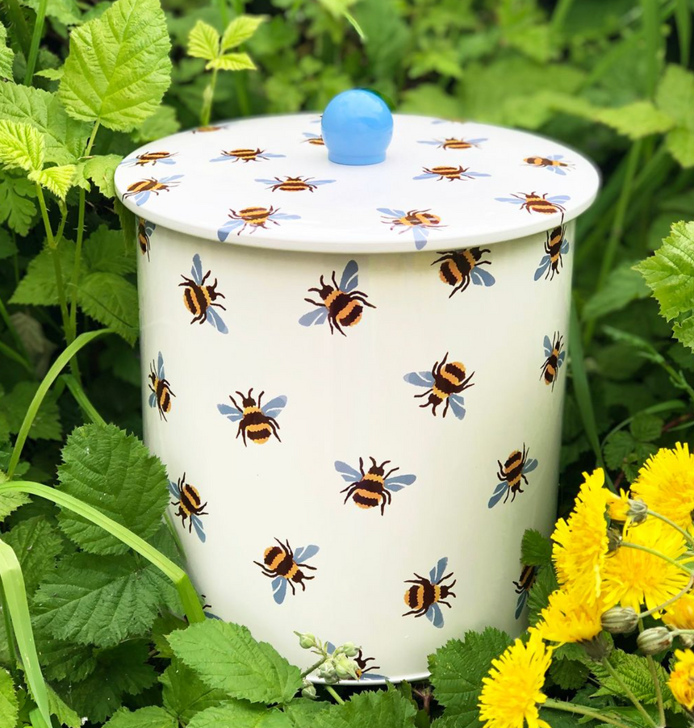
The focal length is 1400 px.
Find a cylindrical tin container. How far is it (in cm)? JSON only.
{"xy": [357, 373], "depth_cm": 48.1}
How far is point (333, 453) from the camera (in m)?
0.490
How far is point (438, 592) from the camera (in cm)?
51.8
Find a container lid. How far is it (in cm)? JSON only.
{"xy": [357, 195], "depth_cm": 49.2}
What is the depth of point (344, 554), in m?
0.504
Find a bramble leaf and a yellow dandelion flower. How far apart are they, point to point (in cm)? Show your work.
Bramble leaf: at (236, 663), depth ≈ 48.9 cm
Yellow dandelion flower: at (583, 539), depth ≈ 44.9 cm
Offset across the image ≈ 12.4 cm
Depth offset = 48.9 − 44.9 = 4.0 cm
Straight-line distance = √(offset across the image² + depth offset²) = √(12.4² + 4.0²) = 13.0 cm
